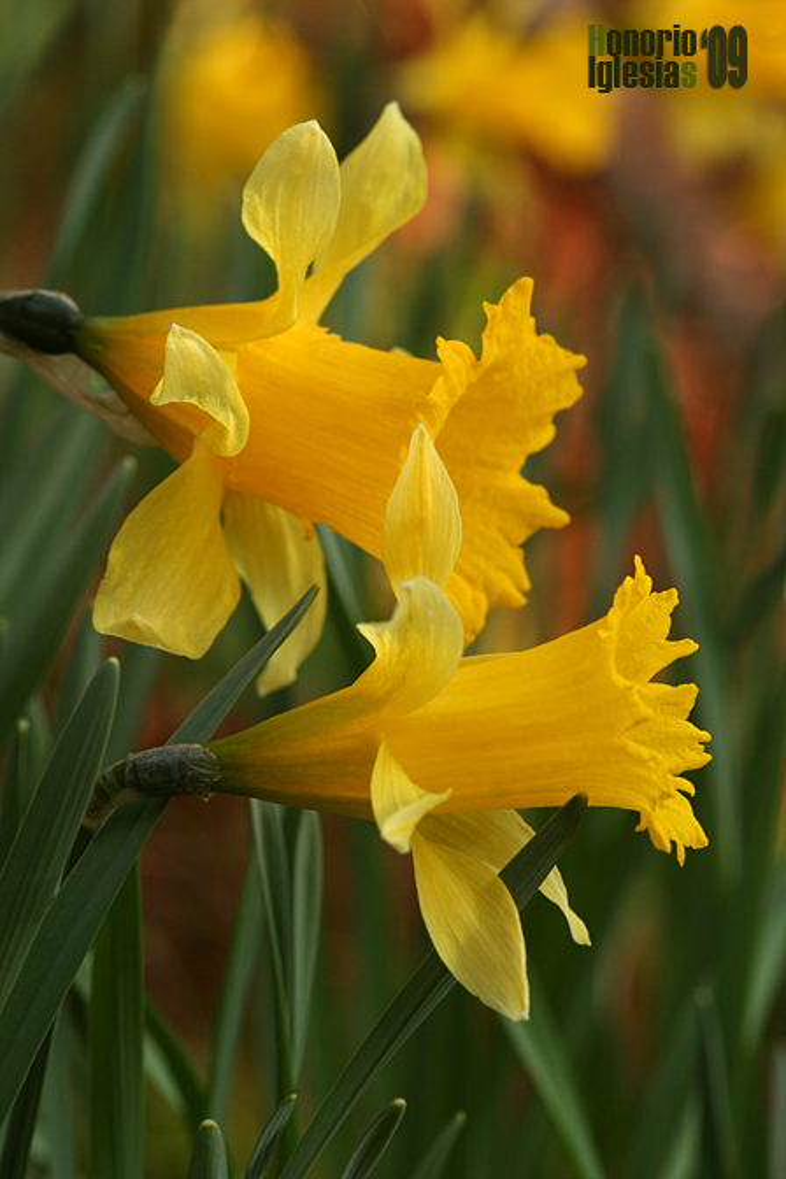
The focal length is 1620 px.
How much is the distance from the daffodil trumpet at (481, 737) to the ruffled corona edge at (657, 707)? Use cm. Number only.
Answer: 2.1
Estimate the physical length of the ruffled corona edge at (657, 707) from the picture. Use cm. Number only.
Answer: 3.3
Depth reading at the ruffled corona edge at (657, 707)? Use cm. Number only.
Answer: 17.4
